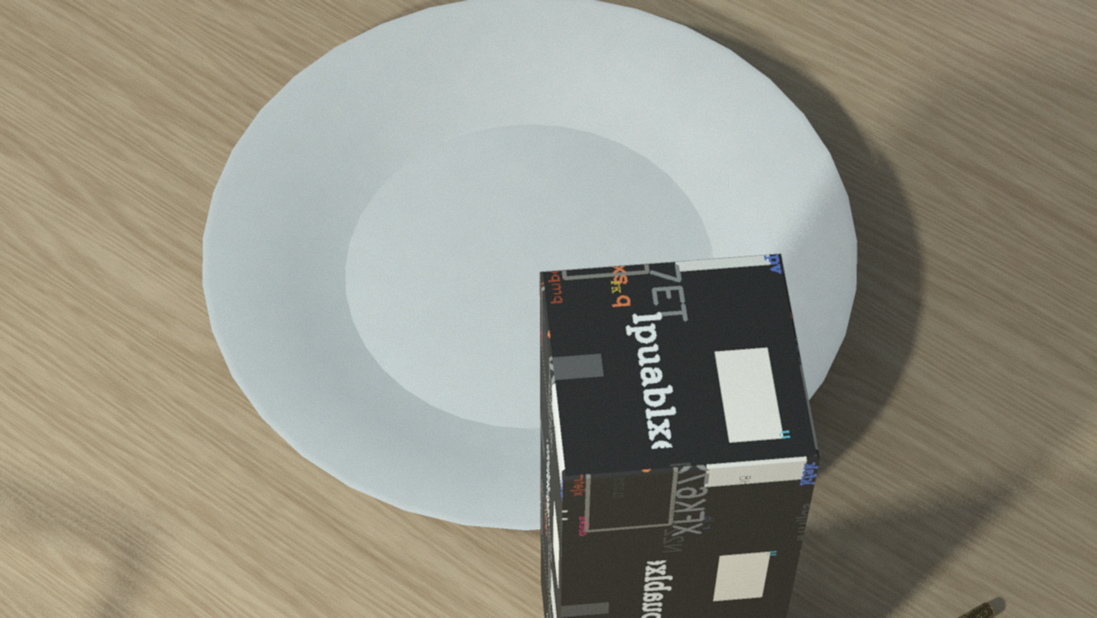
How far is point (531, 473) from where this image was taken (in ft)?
2.640

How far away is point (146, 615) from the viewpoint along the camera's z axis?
0.786 m

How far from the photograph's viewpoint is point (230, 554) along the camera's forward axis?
2.623 ft

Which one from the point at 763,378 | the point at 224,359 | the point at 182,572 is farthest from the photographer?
the point at 224,359

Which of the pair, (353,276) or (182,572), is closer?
(182,572)

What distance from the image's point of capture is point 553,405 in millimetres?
606

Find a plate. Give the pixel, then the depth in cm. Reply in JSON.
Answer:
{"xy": [458, 214], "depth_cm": 88.2}

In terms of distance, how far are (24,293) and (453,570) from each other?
0.703ft

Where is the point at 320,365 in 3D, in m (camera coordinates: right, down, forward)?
(-0.088, 0.022, 0.833)

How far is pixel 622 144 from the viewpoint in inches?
35.52

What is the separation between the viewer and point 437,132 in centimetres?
90.4

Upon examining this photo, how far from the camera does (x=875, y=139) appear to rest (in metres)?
0.909

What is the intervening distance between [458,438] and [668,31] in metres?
0.208

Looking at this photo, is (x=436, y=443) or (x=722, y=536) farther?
(x=436, y=443)

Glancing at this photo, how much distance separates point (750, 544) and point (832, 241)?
248 millimetres

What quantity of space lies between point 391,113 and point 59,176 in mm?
141

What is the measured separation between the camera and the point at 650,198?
88.6cm

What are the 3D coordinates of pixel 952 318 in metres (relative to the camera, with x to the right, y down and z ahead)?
(0.161, 0.004, 0.858)
